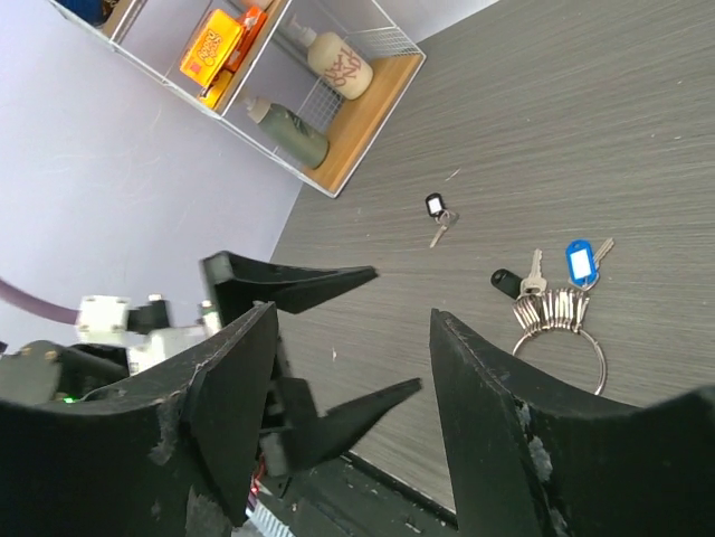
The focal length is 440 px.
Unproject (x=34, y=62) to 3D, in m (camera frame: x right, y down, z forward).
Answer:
(-0.524, -0.332, 0.698)

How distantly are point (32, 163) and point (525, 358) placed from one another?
2.591 feet

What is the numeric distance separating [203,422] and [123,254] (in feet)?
2.68

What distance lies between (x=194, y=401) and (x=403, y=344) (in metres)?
0.45

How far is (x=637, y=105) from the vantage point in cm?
42.3

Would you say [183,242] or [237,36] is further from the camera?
[183,242]

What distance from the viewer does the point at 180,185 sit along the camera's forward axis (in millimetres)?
846

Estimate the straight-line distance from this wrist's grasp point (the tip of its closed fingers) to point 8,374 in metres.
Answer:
0.20

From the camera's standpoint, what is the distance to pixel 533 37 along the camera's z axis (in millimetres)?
583

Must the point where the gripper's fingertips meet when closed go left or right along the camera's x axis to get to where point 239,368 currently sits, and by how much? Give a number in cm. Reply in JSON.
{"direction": "left", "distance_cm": 2.7}

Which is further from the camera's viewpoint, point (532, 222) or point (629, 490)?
point (532, 222)

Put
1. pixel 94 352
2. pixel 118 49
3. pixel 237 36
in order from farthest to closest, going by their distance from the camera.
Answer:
pixel 118 49
pixel 237 36
pixel 94 352

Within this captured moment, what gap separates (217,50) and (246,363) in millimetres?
649

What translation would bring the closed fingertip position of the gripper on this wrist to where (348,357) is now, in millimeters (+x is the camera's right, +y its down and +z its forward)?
(-12, 100, 430)

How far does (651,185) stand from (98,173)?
81.6cm

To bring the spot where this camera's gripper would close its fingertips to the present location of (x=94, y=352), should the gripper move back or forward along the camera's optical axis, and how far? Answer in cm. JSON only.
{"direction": "forward", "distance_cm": 10.7}

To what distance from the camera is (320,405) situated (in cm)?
57.9

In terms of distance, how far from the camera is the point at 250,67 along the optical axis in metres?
0.66

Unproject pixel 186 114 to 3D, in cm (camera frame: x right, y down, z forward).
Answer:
(-33.7, -29.8, 84.5)

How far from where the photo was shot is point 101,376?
243 millimetres

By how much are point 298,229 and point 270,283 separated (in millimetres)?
575

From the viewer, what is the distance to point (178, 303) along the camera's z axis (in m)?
0.85

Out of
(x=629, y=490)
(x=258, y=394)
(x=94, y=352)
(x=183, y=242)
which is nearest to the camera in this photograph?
(x=629, y=490)

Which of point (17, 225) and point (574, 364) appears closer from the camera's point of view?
point (574, 364)

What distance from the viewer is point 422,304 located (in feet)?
1.71

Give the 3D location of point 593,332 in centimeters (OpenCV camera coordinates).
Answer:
(19.6, 5.4, 36.2)

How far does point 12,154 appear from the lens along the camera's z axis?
68.7 cm
